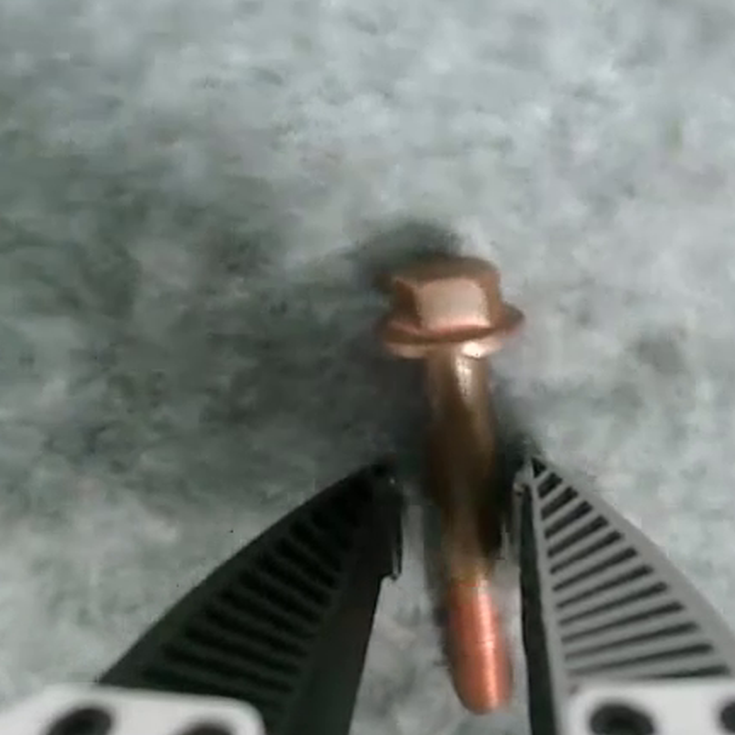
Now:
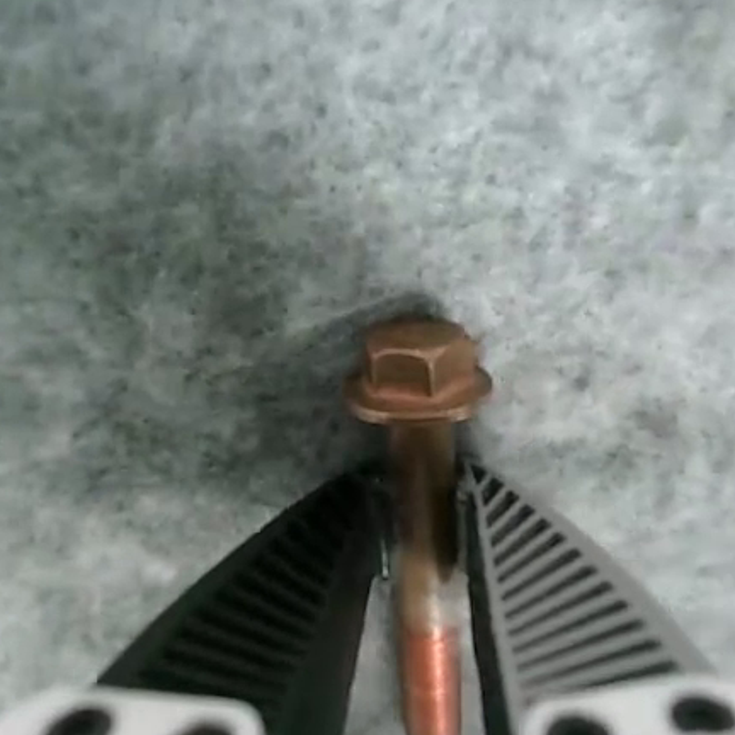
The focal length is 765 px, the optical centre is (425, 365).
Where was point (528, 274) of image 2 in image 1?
[523, 205]
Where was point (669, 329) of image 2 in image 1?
[665, 255]
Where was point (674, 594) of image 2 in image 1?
[688, 536]
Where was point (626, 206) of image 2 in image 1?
[613, 131]
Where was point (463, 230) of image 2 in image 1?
[453, 160]
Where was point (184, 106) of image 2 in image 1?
[174, 45]
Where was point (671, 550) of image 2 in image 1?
[681, 488]
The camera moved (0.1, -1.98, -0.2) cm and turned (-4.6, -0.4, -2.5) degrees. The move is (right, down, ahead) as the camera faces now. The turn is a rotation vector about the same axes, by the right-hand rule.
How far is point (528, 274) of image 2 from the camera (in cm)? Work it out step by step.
Match in image 1: (523, 205)
Lens distortion: small
Corrected for the turn = (523, 205) rotated by (4.6, 0.4, 2.5) degrees = (539, 144)
Disparity in y = 144 - 274 = -130 px
Pixels from centre = 144 - 365 = -221 px
Depth = (focal length · move down - pixels from centre · move ahead) / disparity = (765 · (-1.98) - (-221) · (-0.2)) / (-130) = (-1514.7 - 44.2) / (-130) = -1558.9 / (-130) = 12.0 cm
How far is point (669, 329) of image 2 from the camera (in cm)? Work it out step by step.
Match in image 1: (665, 255)
Lens distortion: small
Corrected for the turn = (665, 255) rotated by (4.6, 0.4, 2.5) degrees = (680, 202)
Disparity in y = 202 - 329 = -127 px
Pixels from centre = 202 - 365 = -163 px
Depth = (focal length · move down - pixels from centre · move ahead) / disparity = (765 · (-1.98) - (-163) · (-0.2)) / (-127) = (-1514.7 - 32.6) / (-127) = -1547.3 / (-127) = 12.2 cm
